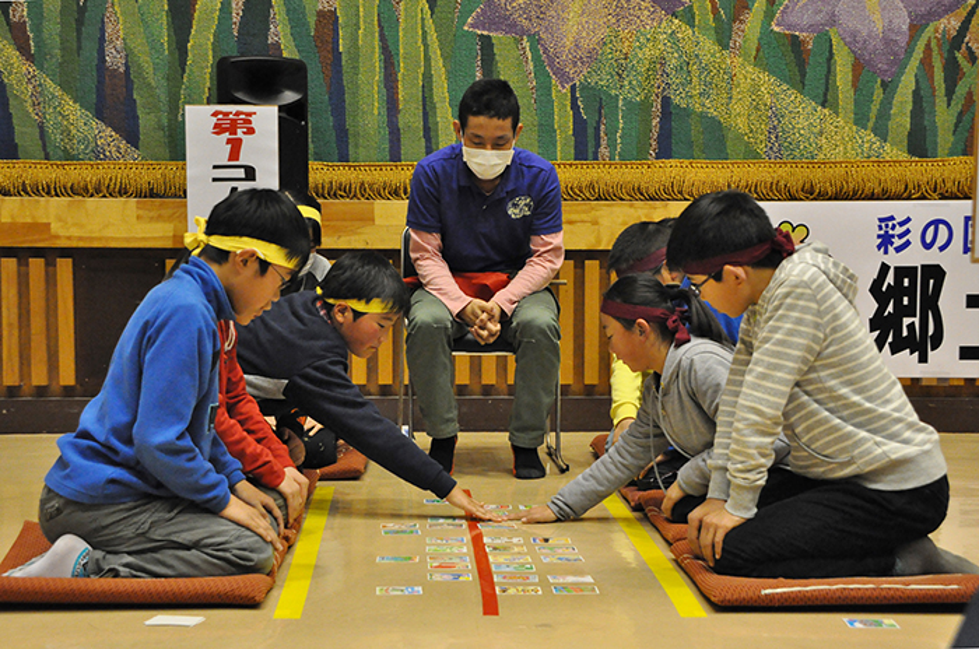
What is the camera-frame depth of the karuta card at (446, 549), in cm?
230.5
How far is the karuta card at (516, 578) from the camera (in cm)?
207.2
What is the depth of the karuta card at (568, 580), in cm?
208.2
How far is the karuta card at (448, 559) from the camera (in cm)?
222.5
